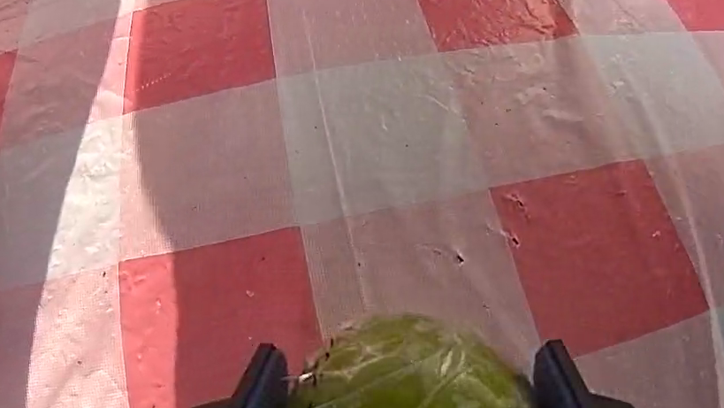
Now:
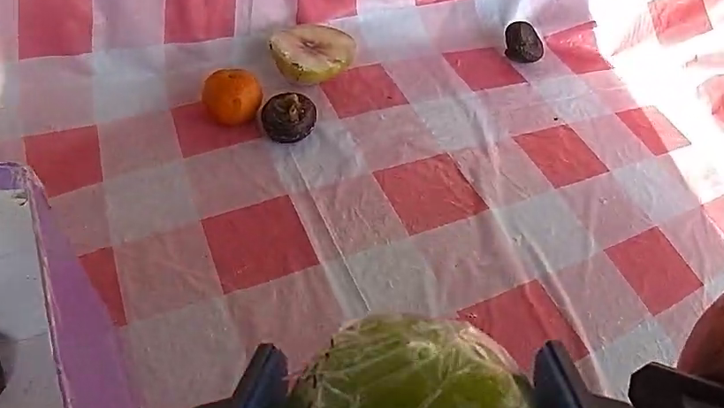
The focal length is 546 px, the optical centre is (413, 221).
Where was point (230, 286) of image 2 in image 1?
[134, 102]
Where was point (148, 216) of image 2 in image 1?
[73, 9]
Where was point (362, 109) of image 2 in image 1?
out of view
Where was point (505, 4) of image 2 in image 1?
out of view
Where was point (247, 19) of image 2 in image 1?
out of view
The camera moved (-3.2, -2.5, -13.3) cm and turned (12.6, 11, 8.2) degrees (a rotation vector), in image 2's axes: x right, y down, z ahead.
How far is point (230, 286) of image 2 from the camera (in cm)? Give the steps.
Same point in image 1: (134, 102)
Lens distortion: too large to triangulate
Estimated depth: about 28.5 cm
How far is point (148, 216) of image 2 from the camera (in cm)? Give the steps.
Same point in image 1: (73, 9)
Lens distortion: too large to triangulate
Estimated depth: about 30.5 cm
